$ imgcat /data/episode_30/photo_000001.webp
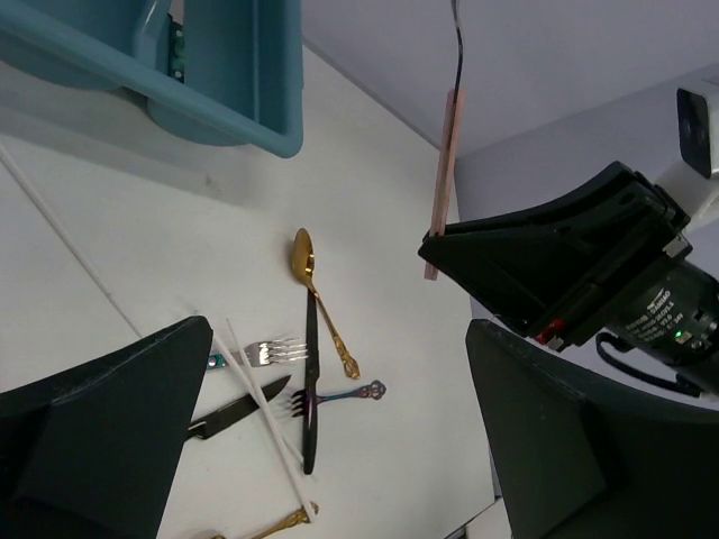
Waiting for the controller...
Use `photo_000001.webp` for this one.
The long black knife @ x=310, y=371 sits 49.1 centimetres from the camera.
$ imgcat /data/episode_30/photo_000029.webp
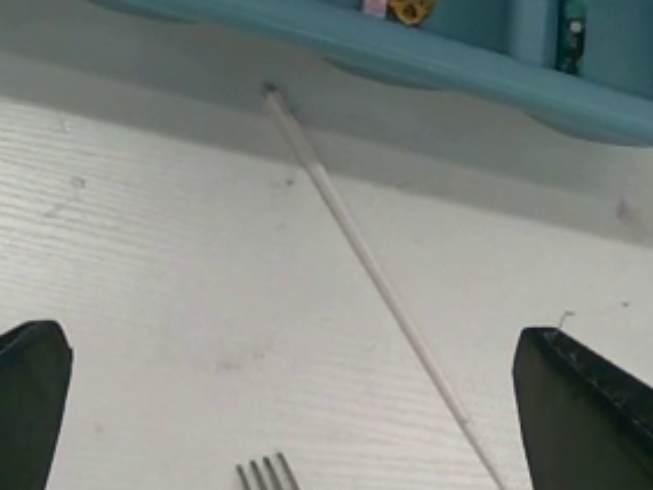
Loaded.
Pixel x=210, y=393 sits 39.8 centimetres from the camera.
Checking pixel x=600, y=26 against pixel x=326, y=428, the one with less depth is pixel x=326, y=428.
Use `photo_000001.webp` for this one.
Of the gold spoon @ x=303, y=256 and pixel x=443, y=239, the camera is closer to pixel x=443, y=239.
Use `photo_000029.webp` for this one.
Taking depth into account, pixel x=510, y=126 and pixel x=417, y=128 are 5.5 centimetres apart.
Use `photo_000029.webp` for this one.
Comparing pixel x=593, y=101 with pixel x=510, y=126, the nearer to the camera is pixel x=593, y=101.
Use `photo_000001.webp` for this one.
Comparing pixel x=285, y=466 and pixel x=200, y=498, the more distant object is pixel x=285, y=466.
